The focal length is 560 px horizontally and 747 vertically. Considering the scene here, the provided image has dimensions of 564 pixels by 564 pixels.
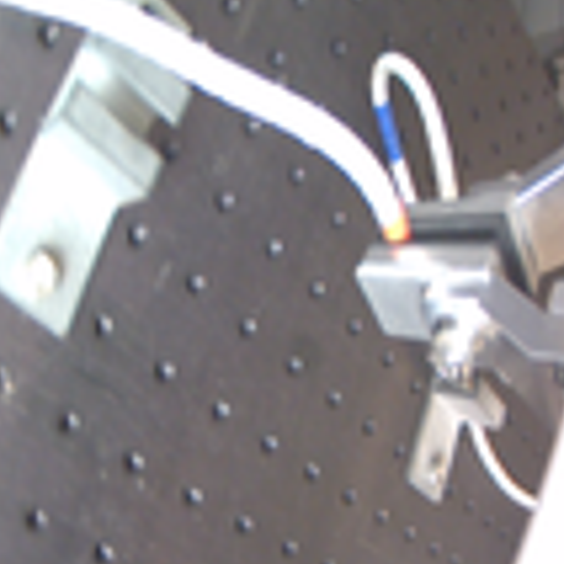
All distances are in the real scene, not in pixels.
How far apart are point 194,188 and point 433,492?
17.4 centimetres

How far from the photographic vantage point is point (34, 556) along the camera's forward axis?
6.05 inches

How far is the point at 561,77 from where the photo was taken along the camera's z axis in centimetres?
126.1

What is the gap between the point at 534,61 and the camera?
1.175 ft

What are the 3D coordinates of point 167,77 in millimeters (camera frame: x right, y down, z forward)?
(-33, -44, 153)

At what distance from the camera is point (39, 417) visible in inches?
6.15

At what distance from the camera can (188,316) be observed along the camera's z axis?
0.19m

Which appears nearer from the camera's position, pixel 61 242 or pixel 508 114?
pixel 61 242

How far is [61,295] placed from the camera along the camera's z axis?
6.21 inches

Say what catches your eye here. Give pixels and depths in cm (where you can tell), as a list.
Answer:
- clip (77,162): 15.7 cm
- cable (199,71)

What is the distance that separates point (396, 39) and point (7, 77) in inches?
7.11

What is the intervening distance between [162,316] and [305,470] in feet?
0.28

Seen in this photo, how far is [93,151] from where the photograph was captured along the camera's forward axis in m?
0.14

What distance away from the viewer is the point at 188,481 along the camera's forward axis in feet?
0.62

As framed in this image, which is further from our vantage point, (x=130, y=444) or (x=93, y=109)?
(x=130, y=444)

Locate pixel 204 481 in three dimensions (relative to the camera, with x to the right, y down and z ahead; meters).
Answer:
(-0.027, 0.053, 0.193)

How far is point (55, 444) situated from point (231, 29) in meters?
0.12

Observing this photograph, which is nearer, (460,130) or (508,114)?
(460,130)
